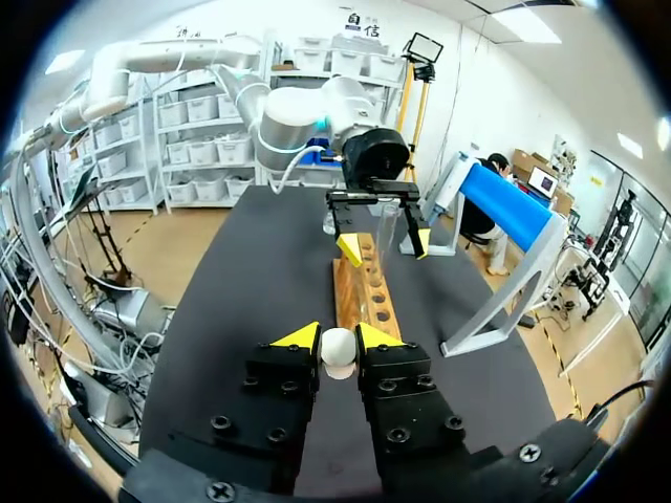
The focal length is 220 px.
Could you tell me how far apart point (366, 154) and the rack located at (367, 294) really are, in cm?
Somewhere around 18.7 centimetres.
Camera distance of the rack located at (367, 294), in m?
Looks like 0.305 metres.
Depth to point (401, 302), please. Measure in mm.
That's 410 millimetres.
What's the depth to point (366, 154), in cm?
About 24.9 centimetres from the camera.
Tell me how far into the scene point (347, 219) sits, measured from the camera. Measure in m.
Somewhere near 0.269 metres.
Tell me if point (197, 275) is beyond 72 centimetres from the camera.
no
